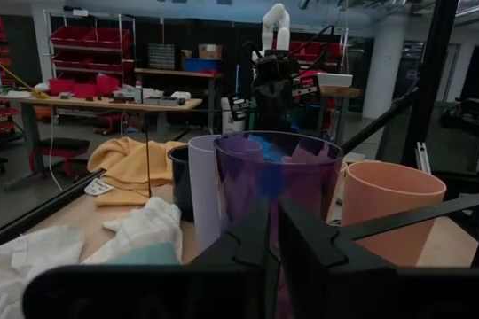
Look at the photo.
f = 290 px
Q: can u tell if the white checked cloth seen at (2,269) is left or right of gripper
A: In the photo, the white checked cloth seen at (2,269) is found to the left of the gripper.
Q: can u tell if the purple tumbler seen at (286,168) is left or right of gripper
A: In the photo, the purple tumbler seen at (286,168) is found to the right of the gripper.
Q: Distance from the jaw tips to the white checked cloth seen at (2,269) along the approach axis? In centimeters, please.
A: Along where the gripper points, the separation between its tips and the white checked cloth seen at (2,269) is 17.6 cm.
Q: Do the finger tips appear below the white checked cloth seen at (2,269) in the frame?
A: No.
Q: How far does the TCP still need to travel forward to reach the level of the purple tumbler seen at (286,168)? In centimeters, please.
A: The remaining forward travel before the fingers are even with the purple tumbler seen at (286,168) is 7.0 cm.
